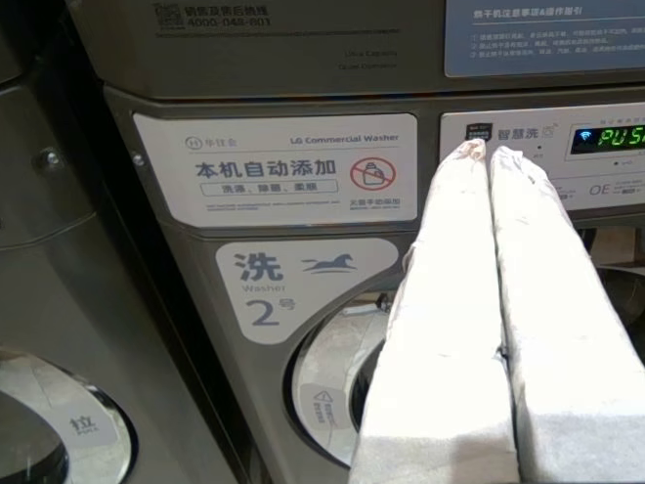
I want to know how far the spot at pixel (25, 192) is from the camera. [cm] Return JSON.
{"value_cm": 51.5}
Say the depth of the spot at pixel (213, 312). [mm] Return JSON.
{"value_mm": 616}
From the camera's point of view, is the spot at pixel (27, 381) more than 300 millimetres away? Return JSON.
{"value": true}
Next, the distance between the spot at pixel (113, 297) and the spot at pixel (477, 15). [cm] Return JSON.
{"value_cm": 42.5}
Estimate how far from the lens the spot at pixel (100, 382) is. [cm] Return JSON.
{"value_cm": 71.9}
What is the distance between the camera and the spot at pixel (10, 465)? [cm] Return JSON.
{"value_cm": 86.1}
